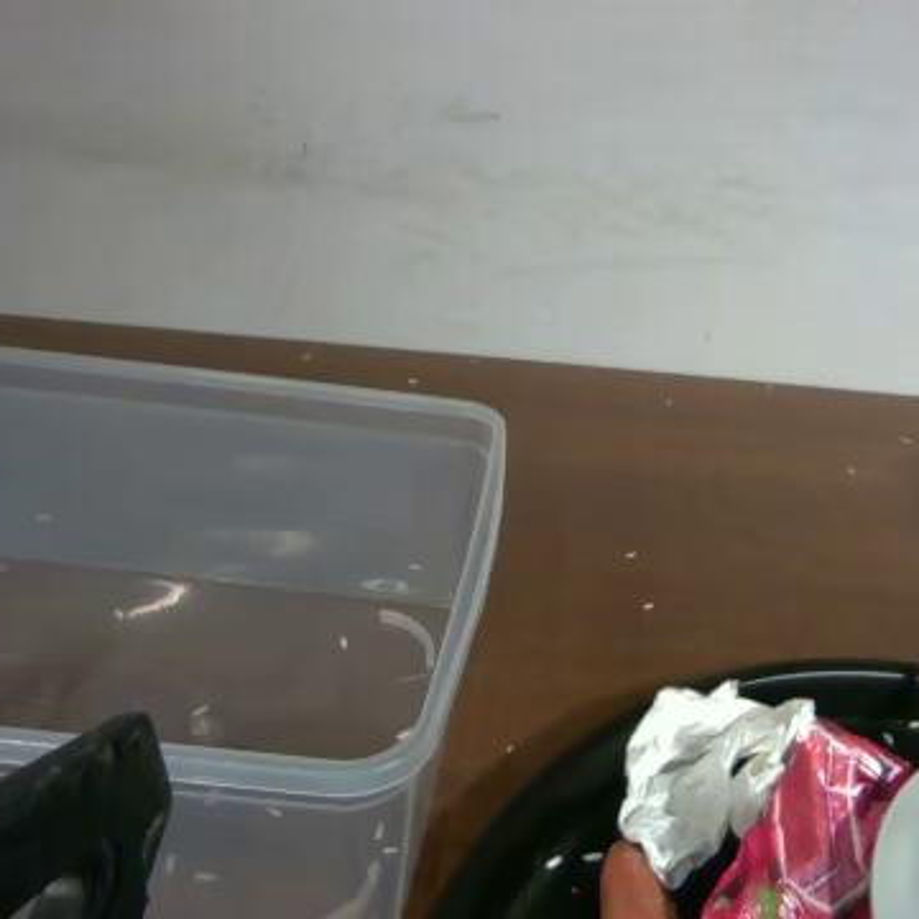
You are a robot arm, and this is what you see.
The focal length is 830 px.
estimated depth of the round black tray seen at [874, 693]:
0.337 meters
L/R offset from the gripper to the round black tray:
0.123 meters to the right
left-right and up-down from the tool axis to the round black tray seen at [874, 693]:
0.123 meters to the right, then 0.160 meters down
